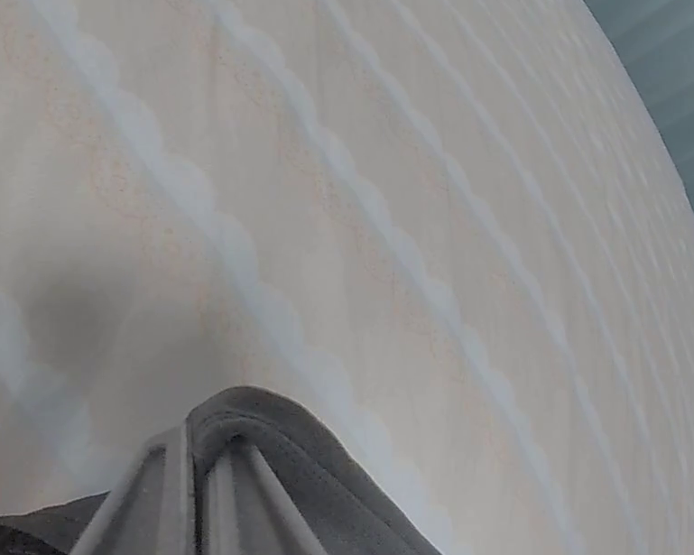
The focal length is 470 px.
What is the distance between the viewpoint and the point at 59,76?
0.403 feet

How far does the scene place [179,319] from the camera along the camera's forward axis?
136mm

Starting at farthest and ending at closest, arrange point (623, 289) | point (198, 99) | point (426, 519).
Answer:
1. point (623, 289)
2. point (426, 519)
3. point (198, 99)

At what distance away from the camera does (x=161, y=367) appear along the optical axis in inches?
5.09

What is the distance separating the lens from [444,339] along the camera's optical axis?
22.1 centimetres

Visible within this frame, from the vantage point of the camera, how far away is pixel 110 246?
4.95 inches

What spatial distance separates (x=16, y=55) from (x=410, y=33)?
0.24 meters

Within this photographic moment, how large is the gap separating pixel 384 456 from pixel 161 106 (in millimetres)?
155

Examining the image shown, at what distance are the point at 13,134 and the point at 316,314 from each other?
0.12 meters

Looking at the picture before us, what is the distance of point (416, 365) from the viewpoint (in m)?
0.20

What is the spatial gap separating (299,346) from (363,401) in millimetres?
35

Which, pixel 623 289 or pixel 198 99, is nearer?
pixel 198 99

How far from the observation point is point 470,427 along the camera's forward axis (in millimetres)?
221

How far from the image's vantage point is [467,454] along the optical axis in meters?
0.22

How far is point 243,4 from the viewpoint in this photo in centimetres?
19.0

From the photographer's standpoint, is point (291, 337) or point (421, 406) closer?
point (291, 337)

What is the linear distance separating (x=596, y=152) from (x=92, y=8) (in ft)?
1.67

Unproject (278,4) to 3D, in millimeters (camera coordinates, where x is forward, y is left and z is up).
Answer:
(206, 28, 134)

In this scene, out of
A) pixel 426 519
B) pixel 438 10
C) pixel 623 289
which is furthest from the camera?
pixel 623 289

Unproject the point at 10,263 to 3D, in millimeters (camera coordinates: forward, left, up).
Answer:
(104, 89, 1)

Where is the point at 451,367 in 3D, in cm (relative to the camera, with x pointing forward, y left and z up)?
(22.0, -4.8, -4.1)

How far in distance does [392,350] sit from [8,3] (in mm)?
196

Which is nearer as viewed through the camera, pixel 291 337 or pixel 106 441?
pixel 106 441
